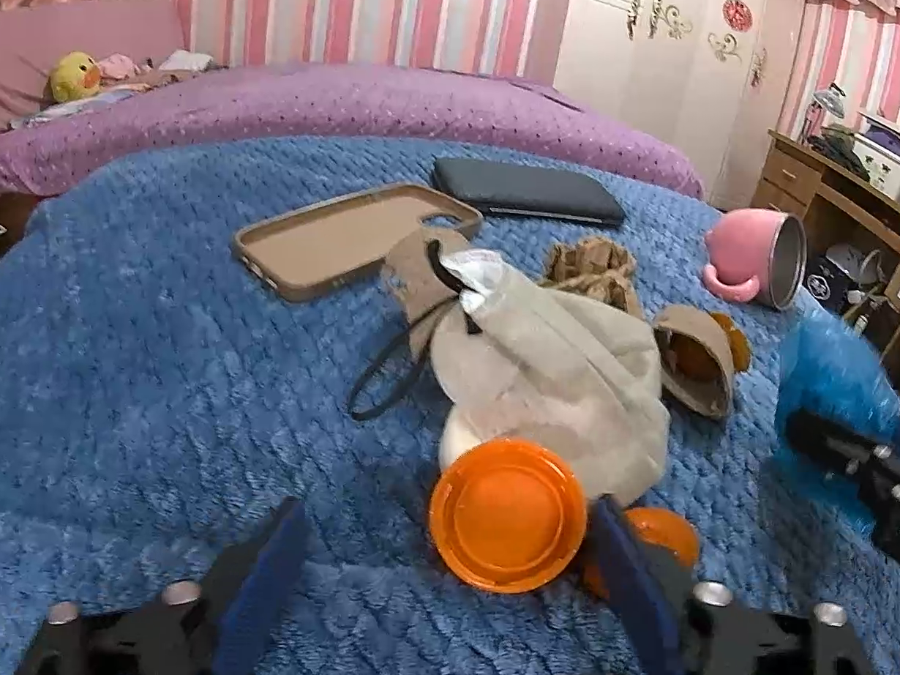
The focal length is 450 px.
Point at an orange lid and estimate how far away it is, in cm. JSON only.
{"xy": [508, 515], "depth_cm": 11.2}
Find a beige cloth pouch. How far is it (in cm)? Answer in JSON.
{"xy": [556, 376], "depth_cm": 12.4}
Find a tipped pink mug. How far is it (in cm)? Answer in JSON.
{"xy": [757, 259], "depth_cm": 25.8}
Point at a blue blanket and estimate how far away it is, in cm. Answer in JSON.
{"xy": [117, 398], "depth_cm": 13.8}
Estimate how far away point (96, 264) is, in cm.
19.5
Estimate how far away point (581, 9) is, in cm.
155.7
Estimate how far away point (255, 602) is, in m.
0.075
